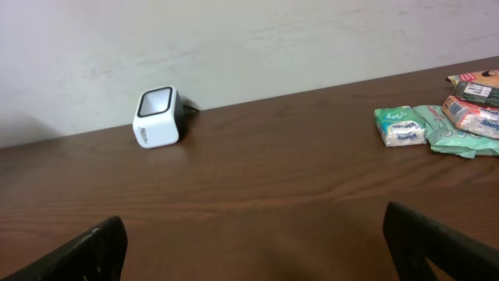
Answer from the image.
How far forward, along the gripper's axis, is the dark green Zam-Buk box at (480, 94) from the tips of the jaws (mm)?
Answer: 249 millimetres.
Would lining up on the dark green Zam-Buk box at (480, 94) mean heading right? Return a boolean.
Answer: True
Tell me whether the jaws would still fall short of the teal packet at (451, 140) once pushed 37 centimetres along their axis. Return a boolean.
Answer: False
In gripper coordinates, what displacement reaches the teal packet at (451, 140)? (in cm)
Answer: Right by 26.0 centimetres, down by 6.4 centimetres, forward by 22.1 centimetres.
